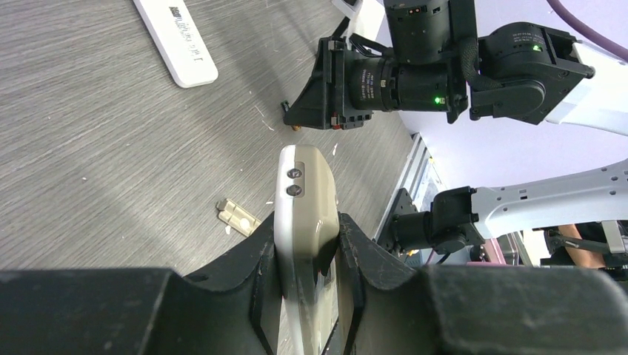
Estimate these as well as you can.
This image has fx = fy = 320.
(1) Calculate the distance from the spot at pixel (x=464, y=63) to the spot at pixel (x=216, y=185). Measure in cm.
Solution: 25.7
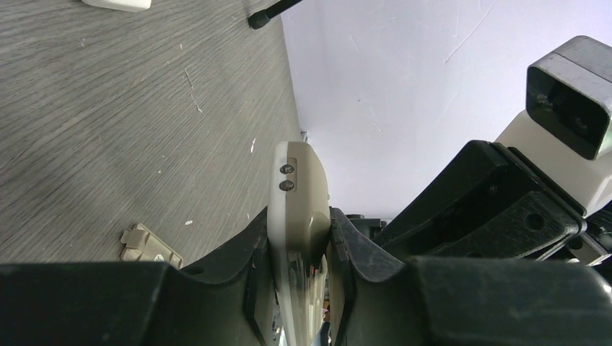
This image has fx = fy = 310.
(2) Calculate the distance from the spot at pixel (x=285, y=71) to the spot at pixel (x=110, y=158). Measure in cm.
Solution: 45.3
